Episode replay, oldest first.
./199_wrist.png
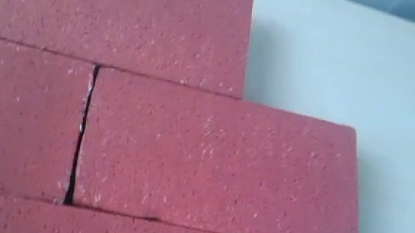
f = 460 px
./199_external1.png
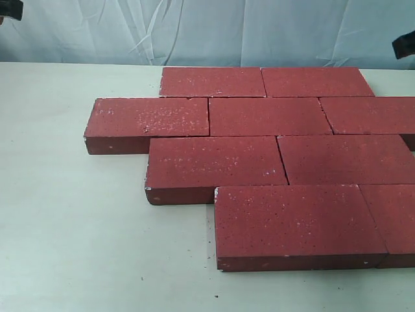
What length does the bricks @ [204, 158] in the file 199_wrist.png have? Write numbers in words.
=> Two hundred thirty-four millimetres.
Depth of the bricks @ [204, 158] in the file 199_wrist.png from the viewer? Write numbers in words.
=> Three hundred seventy-four millimetres.
